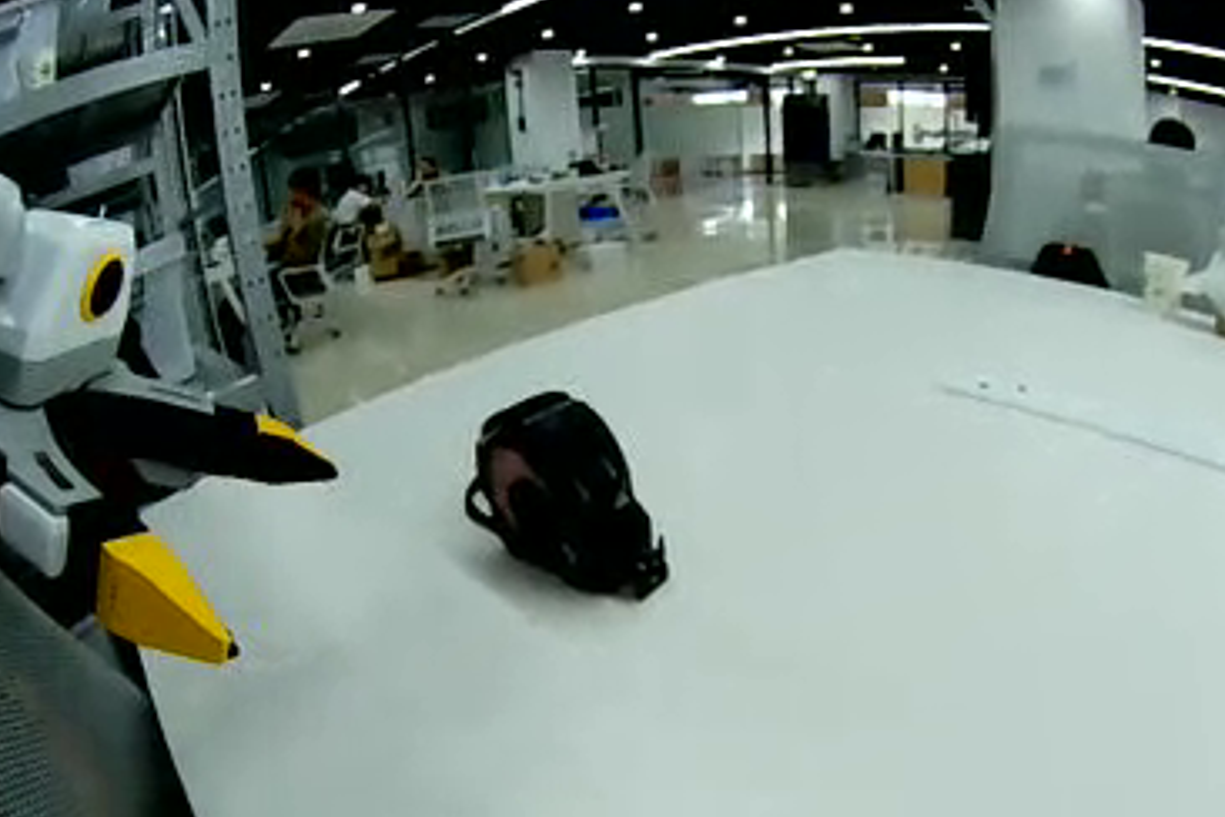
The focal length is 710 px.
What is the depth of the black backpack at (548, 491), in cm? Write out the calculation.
Physical span ≈ 9.8 cm
Opposite edges: (513, 407), (592, 595)
Apparent span = √((592 - 513)² + (595 - 407)²) = 204 px
Depth = focal length · physical span / apparent span = 710 · 9.8 / 204 = 34.1 cm
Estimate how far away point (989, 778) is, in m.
0.228
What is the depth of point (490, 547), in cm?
38.3
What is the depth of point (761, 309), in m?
0.791
